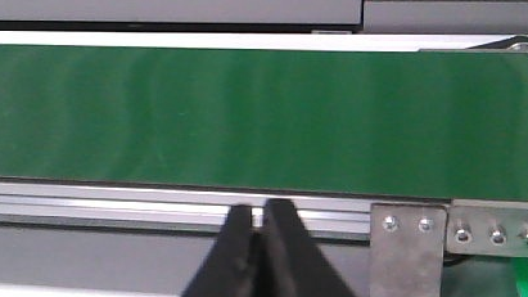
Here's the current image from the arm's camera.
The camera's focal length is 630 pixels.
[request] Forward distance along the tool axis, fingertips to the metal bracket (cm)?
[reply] 15.3
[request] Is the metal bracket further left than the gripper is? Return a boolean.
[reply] False
